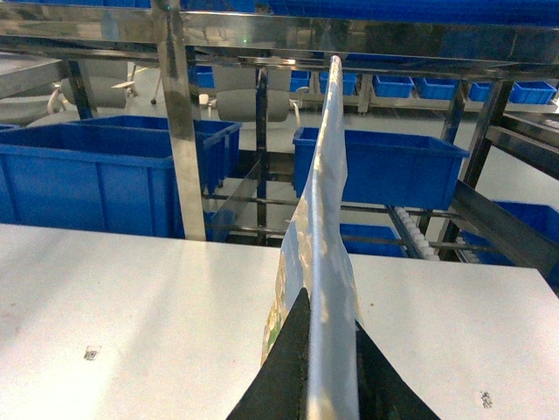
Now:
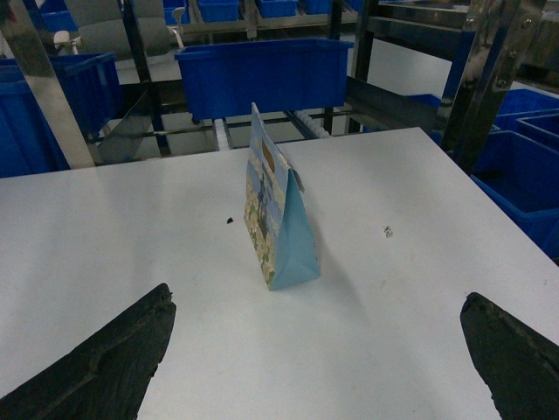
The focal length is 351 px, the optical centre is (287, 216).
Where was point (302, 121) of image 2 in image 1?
[399, 217]
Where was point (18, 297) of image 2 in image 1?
[118, 363]
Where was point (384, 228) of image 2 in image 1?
[482, 394]
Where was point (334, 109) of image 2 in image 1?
[435, 210]
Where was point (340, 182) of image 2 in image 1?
[436, 318]
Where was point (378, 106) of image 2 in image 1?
[487, 220]
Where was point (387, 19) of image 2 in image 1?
[509, 133]
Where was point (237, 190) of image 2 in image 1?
hidden
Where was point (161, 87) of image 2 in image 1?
[273, 156]
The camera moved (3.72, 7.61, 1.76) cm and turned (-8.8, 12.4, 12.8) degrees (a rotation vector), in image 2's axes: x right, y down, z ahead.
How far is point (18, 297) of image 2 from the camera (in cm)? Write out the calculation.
In image 1: (118, 363)
Lens distortion: small
With the camera's turn undone = (118, 363) rotated by (8.8, -12.4, -12.8) degrees = (63, 361)
Parallax in y = 361 - 297 = 64 px
Pixels from centre = 361 - 216 = 145 px
Depth = (focal length * move down - pixels from centre * move ahead) / parallax = (351 * 7.61 - 145 * 1.76) / 64 = (2671.11 - 255.2) / 64 = 2415.91 / 64 = 37.7 cm
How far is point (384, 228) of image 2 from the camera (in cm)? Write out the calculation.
In image 1: (482, 394)
Lens distortion: small
With the camera's turn undone = (482, 394) rotated by (8.8, -12.4, -12.8) degrees = (409, 286)
Parallax in y = 286 - 228 = 58 px
Pixels from centre = 286 - 216 = 70 px
Depth = (focal length * move down - pixels from centre * move ahead) / parallax = (351 * 7.61 - 70 * 1.76) / 58 = (2671.11 - 123.2) / 58 = 2547.91 / 58 = 43.9 cm
